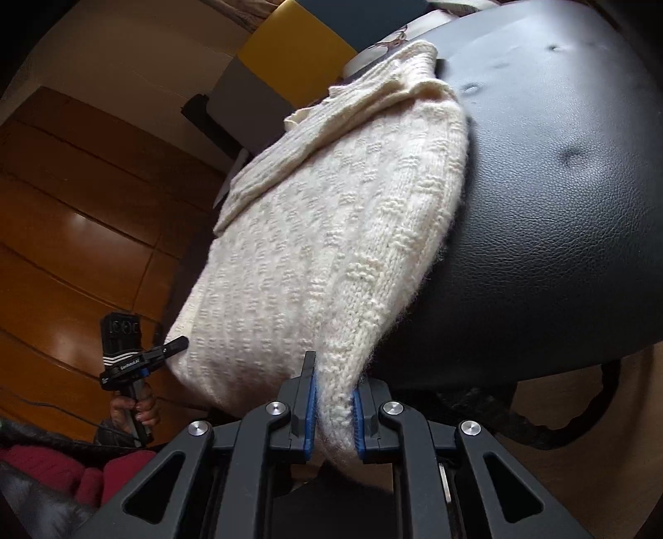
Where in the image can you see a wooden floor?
(62,207)

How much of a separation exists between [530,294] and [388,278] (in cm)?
6.4

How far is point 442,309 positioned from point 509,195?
0.229ft

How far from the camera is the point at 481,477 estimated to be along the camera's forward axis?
4.2 centimetres

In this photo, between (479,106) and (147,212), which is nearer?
(479,106)

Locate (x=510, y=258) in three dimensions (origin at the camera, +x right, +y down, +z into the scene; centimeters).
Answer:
(8.0, -1.4, 9.2)

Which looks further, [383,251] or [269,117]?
[269,117]

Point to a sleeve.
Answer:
(290, 154)

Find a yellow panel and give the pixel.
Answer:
(290, 54)

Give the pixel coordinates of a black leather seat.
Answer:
[560,187]

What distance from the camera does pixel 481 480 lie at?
4.1 cm

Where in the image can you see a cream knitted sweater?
(332,216)

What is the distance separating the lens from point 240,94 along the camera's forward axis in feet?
2.798

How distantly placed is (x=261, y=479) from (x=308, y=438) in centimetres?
2.6

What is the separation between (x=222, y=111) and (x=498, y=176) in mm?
1325

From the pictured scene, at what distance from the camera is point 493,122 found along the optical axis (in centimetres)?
11.9

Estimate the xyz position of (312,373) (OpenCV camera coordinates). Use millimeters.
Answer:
(-8, 36, 103)

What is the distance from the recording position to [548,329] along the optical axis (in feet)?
0.245

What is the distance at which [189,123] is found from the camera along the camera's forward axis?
113.0cm

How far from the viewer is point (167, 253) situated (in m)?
1.171

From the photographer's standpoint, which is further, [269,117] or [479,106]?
[269,117]

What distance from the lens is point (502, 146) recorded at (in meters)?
0.110
